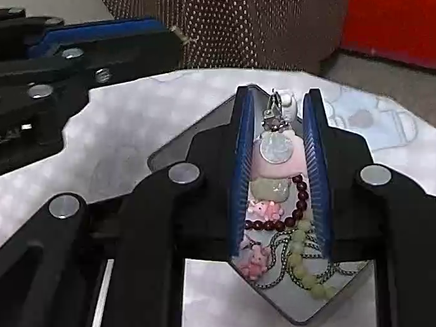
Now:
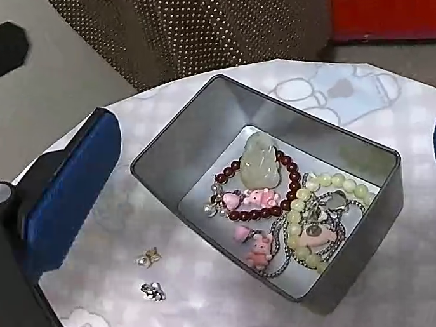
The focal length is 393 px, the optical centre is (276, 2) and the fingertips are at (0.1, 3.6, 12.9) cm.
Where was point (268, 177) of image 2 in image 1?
[277, 191]
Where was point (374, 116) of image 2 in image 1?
[387, 152]
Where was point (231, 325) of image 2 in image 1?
[214, 325]
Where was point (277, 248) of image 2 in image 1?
[273, 262]
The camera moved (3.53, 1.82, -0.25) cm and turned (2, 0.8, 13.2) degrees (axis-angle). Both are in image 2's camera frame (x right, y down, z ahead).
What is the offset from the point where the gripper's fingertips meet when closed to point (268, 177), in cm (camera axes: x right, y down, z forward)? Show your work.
In image 1: (277, 191)
Lens distortion: too large to triangulate
Estimated depth ≈ 26.1 cm
Right of the camera ≈ -0.6 cm
Down from the camera ≈ 12.5 cm
Offset = (right, down, depth) − fingertips = (-0.6, 12.5, 26.1) − (0.1, 3.6, 12.9) = (-0.7, 8.9, 13.2) cm
Between the fingers? no
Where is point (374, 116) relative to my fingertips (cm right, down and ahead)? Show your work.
In image 1: (387, 152)
Lens distortion: too large to triangulate
Estimated depth ≈ 28.4 cm
Right of the camera ≈ 7.4 cm
Down from the camera ≈ 8.7 cm
Offset = (right, down, depth) − fingertips = (7.4, 8.7, 28.4) − (0.1, 3.6, 12.9) = (7.3, 5.1, 15.5) cm
Between the fingers? no
